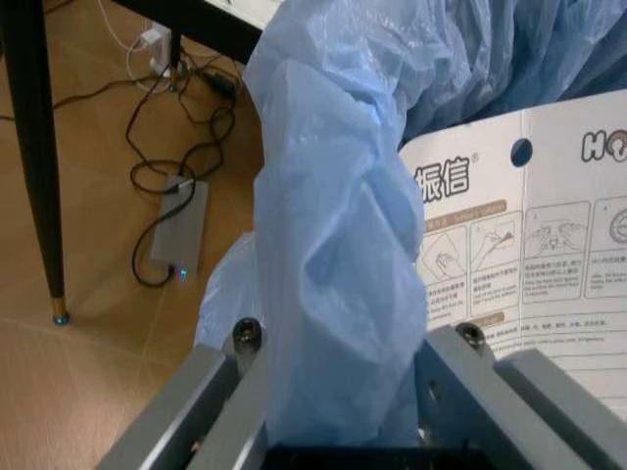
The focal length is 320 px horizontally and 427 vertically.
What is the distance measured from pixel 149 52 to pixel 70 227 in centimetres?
67.1

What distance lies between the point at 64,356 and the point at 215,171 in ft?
2.010

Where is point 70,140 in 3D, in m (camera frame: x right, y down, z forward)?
(-0.787, -0.248, 1.026)

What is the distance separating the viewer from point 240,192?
1.171 meters

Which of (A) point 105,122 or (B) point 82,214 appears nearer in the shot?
(B) point 82,214

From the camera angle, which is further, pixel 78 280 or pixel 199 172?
pixel 199 172

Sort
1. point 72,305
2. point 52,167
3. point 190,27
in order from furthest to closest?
1. point 72,305
2. point 52,167
3. point 190,27

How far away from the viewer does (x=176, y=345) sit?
0.883 meters

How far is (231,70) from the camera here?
4.592ft

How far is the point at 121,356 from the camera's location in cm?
82.6

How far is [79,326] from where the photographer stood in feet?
2.697

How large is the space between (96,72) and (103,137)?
0.805ft

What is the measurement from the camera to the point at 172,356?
86.4 cm

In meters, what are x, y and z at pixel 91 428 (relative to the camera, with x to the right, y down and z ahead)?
(-0.516, 0.325, 0.742)

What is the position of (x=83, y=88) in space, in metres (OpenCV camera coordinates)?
(-0.816, -0.411, 1.126)

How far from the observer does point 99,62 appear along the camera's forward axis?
1.198m

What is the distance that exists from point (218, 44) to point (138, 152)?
35.94 inches

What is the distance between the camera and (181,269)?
3.165 ft

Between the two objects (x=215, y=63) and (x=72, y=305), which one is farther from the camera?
(x=215, y=63)

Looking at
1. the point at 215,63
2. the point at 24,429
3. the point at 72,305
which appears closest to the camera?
the point at 24,429

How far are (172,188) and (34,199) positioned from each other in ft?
1.652

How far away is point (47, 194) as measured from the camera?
0.565 m

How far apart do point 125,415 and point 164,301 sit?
24.1 centimetres
